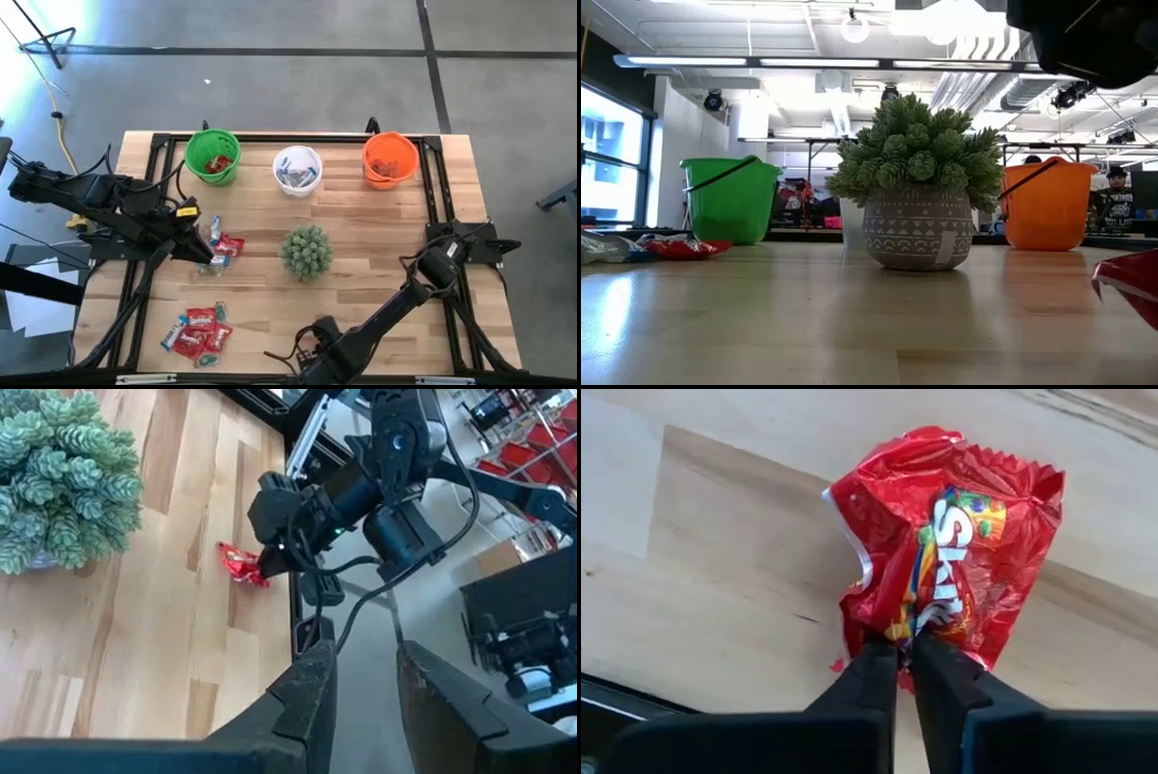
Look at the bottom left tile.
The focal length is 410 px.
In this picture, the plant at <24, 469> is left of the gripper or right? left
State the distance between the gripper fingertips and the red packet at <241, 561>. 0.432 meters
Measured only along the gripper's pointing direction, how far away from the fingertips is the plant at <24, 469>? 0.176 meters
